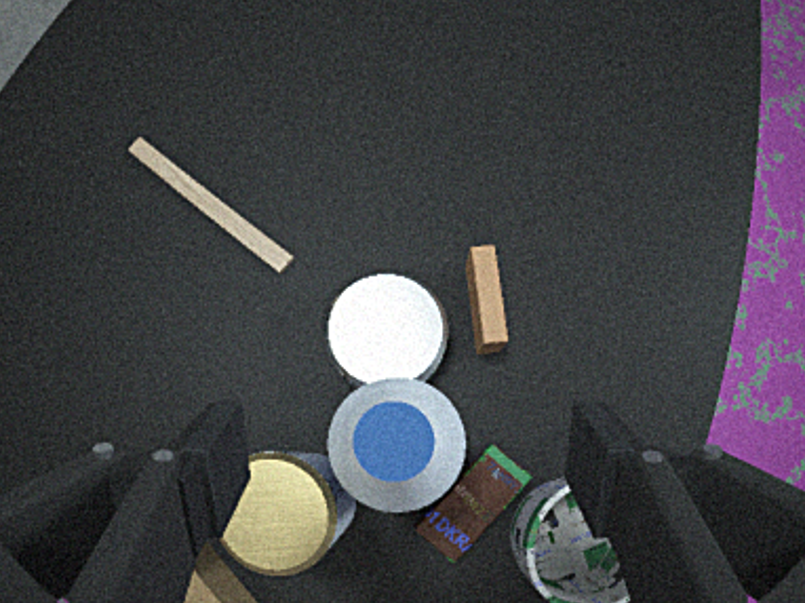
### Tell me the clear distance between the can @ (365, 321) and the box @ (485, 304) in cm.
2.2

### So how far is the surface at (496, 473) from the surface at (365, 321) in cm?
13.7

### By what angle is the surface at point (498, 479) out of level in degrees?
0

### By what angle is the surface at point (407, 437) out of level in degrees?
0

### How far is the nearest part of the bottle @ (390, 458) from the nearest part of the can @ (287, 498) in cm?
0.8

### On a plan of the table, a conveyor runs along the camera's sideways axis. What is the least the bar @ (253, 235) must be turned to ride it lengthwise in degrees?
37

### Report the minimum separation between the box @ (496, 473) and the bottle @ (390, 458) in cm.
1.3

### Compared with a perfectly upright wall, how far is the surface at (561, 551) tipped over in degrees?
90

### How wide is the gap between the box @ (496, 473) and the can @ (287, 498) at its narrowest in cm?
4.3

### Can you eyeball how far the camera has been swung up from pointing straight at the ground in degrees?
16

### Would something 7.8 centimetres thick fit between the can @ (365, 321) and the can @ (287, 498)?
No

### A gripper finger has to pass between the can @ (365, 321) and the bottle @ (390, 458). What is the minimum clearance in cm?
0.5

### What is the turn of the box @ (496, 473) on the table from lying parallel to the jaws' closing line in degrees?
47

